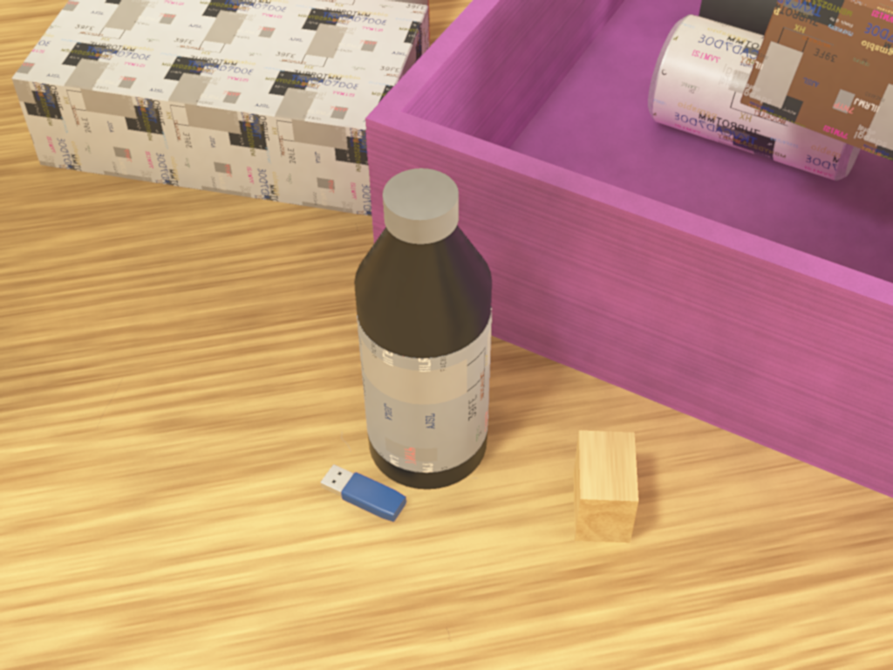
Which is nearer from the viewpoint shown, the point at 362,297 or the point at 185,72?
the point at 362,297

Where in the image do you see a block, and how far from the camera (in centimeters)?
(605, 486), 55.7 centimeters

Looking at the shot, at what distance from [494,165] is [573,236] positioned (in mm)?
50

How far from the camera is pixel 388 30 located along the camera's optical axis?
731 millimetres

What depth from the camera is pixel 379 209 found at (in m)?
0.637

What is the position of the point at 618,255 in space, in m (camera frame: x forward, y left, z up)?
(0.573, -0.079, 0.037)

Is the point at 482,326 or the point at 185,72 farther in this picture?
the point at 185,72

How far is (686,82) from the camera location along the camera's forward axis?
72.0 centimetres

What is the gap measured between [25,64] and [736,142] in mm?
414

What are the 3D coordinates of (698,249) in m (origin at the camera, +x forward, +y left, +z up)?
(0.545, -0.111, 0.038)

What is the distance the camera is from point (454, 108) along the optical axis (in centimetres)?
65.7

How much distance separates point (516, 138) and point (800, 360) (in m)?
0.267

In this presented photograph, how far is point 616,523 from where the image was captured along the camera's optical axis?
1.859 ft

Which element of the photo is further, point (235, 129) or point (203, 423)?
point (235, 129)

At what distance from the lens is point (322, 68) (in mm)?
707

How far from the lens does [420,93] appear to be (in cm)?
61.1

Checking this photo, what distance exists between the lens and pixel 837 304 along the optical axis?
528 mm

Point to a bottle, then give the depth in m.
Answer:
(425, 337), 0.513 m

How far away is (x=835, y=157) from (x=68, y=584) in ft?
1.527
